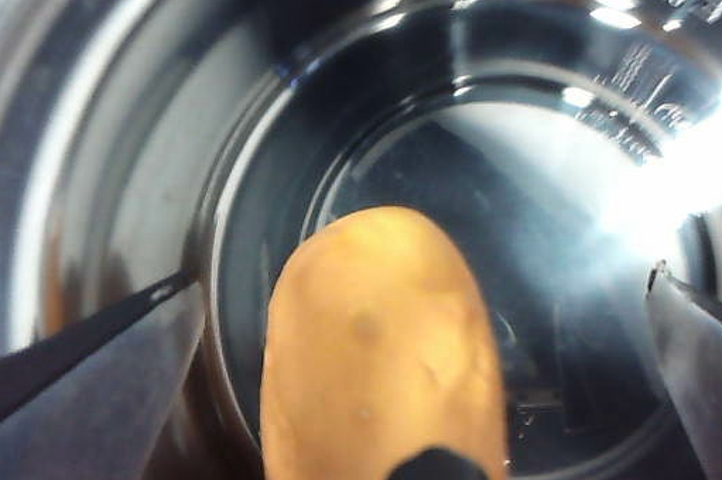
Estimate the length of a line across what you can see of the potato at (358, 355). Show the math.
True size ≈ 5.5 cm
Endpoints: (264, 355), (499, 355)
Apparent size = 499 - 264 = 235 px
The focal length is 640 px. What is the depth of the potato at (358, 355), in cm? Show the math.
Distance = focal length * true size / apparent size = 640 * 5.5 / 235 = 15.0 cm
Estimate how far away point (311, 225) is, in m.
0.23
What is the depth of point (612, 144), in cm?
24.1
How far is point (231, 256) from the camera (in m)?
0.21
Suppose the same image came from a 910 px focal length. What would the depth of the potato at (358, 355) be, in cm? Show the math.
Distance = focal length * true size / apparent size = 910 * 5.5 / 235 = 21.3 cm
